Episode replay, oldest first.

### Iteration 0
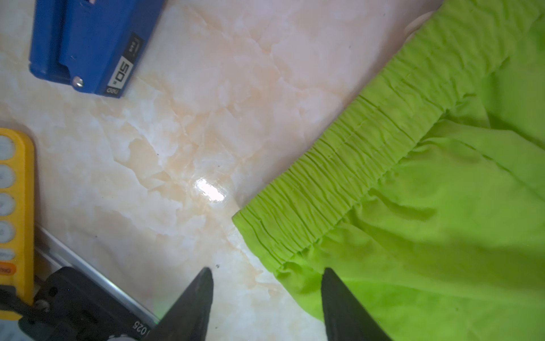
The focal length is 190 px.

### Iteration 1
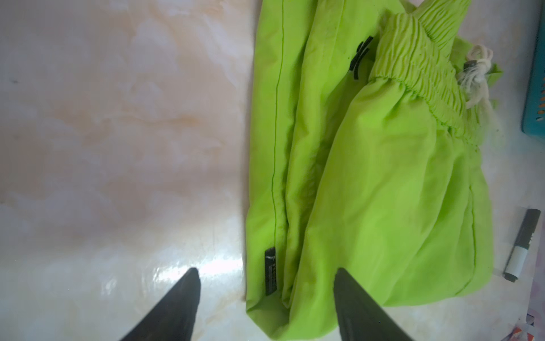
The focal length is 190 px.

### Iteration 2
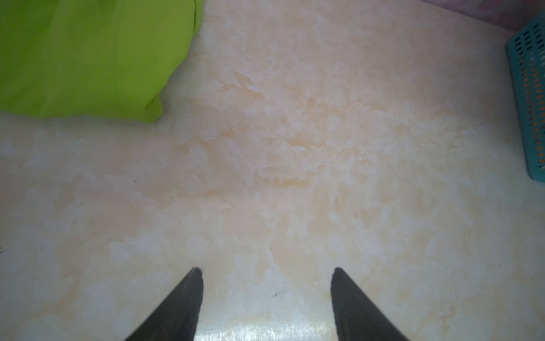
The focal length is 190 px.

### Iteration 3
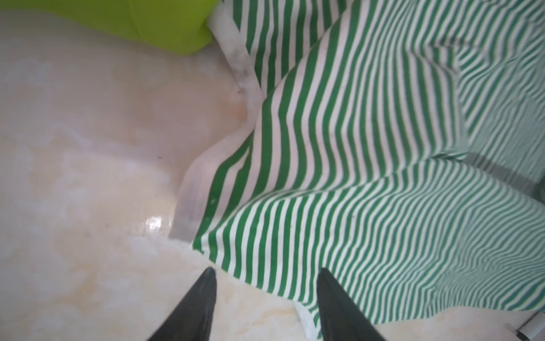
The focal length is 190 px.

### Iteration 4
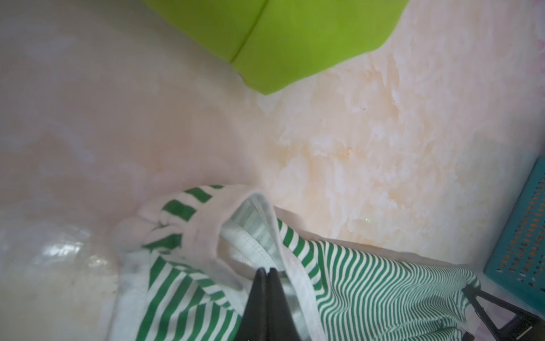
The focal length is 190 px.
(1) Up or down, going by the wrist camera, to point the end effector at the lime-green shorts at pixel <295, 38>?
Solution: Up
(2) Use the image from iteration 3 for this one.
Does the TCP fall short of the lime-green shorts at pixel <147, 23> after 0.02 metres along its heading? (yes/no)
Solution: Yes
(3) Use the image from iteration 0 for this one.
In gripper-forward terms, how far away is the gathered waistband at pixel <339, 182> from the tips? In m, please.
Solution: 0.052 metres
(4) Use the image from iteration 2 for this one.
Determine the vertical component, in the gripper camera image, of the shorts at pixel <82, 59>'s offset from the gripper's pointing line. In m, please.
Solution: Up: 0.094 metres
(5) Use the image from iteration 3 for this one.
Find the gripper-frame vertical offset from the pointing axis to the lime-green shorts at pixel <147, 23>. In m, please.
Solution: Up: 0.103 metres
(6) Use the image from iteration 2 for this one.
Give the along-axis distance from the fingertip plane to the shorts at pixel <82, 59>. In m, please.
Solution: 0.133 metres
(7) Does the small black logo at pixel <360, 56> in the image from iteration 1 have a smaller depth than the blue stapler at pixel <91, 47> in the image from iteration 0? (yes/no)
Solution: No
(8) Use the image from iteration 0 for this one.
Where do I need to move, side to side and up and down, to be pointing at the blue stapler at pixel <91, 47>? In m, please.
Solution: Left: 0.099 metres / up: 0.098 metres
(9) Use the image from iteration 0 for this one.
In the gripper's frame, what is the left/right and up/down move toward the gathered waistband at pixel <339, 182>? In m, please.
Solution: Right: 0.052 metres / up: 0.021 metres
